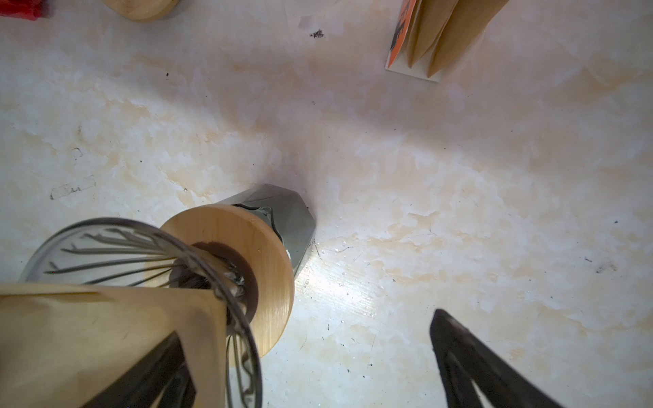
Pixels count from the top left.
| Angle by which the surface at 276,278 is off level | 4° |
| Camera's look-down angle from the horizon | 79° |
